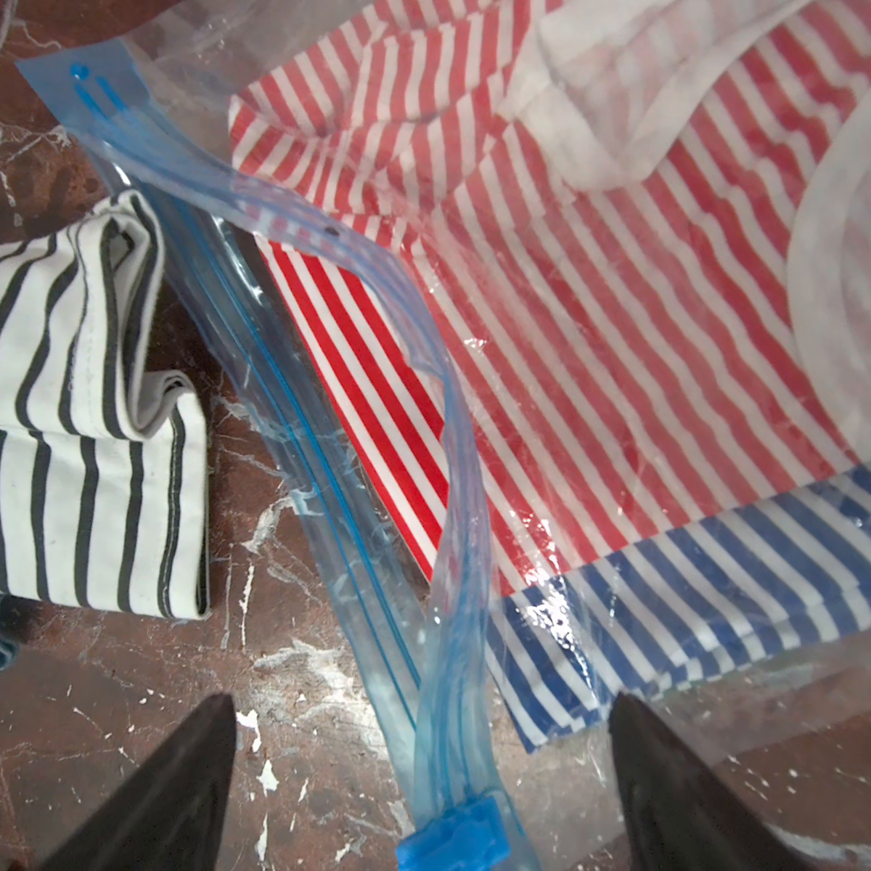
If the gripper ignored the item closer to the image's top edge, which of the slider clip at (450, 837) or the blue zip strip at (311, 421) would it pick?
Answer: the slider clip
If you push the blue zip strip at (311, 421) sideways from its left side, as seen from the camera, does it move away from the gripper or toward the gripper?
Answer: toward the gripper
If something is placed just left of the blue zip strip at (311, 421) in the picture, is it on the side of the blue zip strip at (311, 421) that faces the slider clip at (450, 837)?
Answer: no
